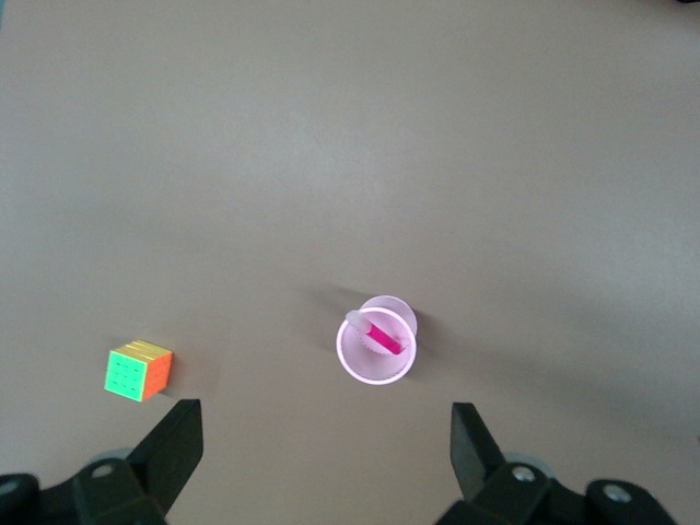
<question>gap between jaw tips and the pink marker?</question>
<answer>about 30.0 centimetres</answer>
